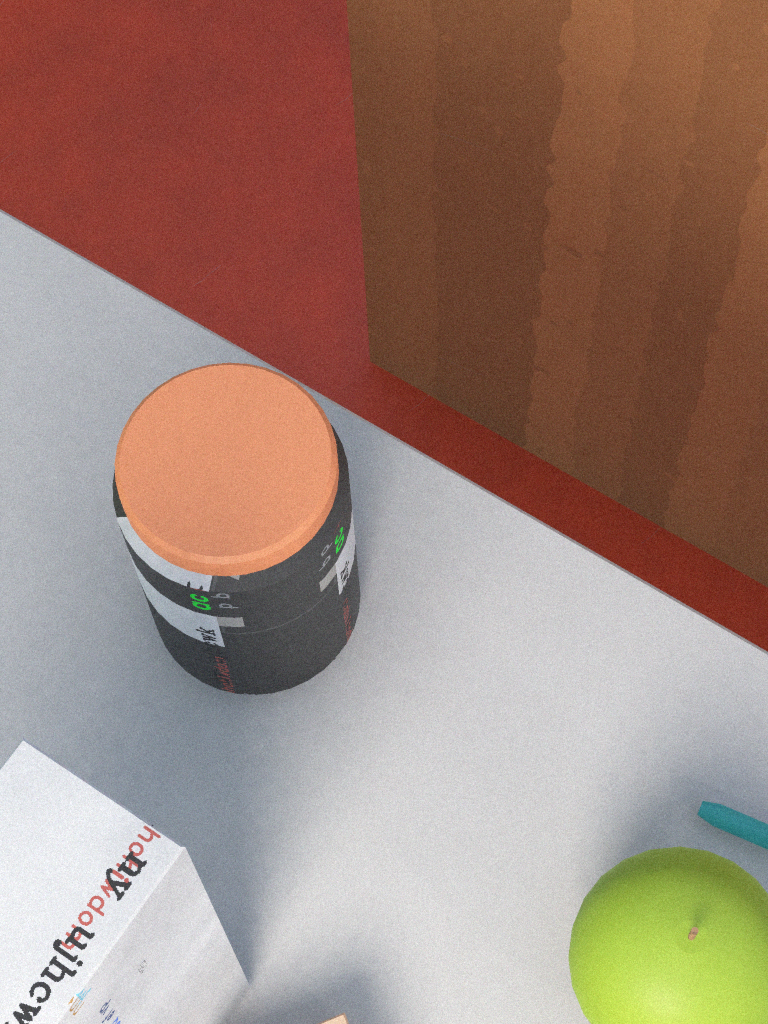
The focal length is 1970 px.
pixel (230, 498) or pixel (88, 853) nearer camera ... pixel (88, 853)
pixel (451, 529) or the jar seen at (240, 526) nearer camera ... the jar seen at (240, 526)
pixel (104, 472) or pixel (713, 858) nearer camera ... pixel (713, 858)
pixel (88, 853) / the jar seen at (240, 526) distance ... 16 cm
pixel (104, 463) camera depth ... 86 cm
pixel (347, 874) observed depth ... 78 cm
